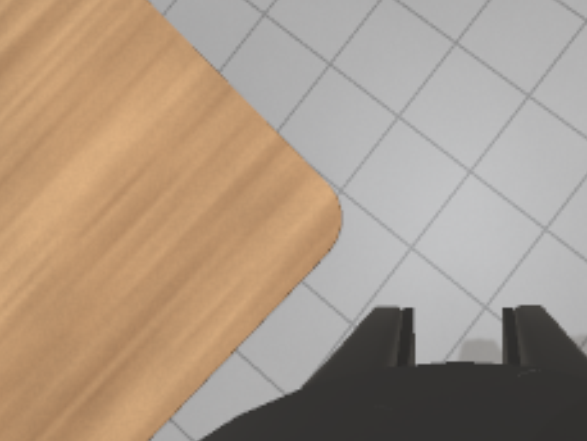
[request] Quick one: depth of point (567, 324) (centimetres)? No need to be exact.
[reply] 16
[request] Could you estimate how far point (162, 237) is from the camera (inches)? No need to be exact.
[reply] 8
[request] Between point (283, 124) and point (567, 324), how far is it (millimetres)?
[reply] 66
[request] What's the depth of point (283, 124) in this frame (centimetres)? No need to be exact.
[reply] 19
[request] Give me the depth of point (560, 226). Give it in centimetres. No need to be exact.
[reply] 17
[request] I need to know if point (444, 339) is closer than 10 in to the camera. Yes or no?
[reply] Yes.
